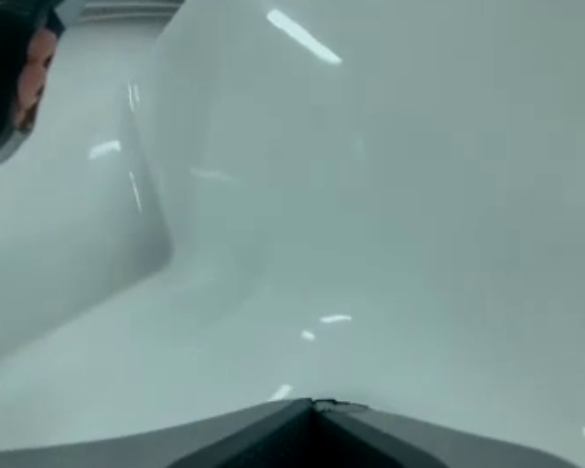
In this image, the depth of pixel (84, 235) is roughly 46.9 cm.
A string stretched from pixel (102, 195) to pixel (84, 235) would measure 9.0 cm.
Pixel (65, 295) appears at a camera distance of 43.7 cm.
